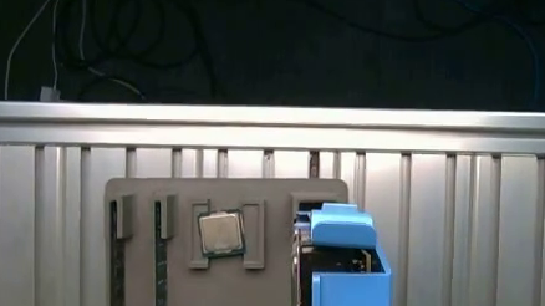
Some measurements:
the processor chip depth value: 409 mm.
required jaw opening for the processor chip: 35 mm.
